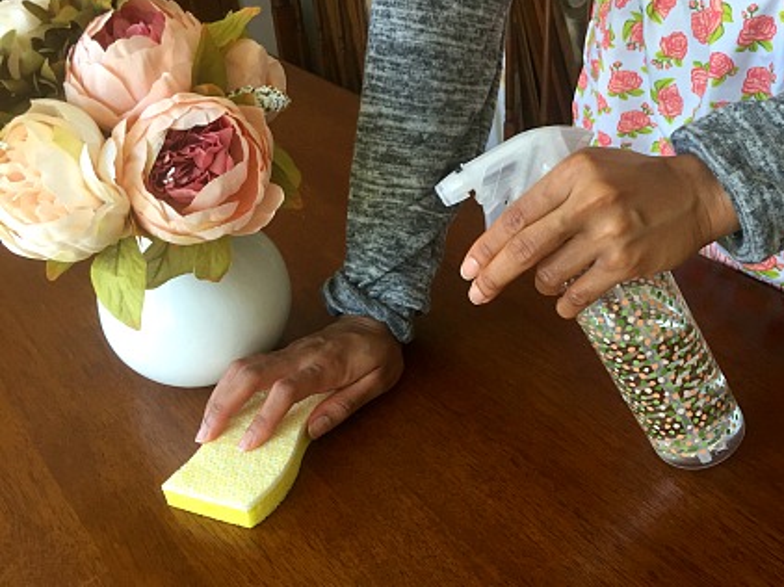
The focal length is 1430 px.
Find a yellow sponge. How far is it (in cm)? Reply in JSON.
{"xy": [242, 470], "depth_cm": 83.0}
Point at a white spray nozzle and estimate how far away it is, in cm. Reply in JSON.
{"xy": [511, 168], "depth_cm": 77.5}
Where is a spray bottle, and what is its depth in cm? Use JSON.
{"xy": [625, 316], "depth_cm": 79.3}
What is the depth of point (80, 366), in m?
0.938
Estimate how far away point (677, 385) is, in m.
0.813
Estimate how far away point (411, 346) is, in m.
0.944
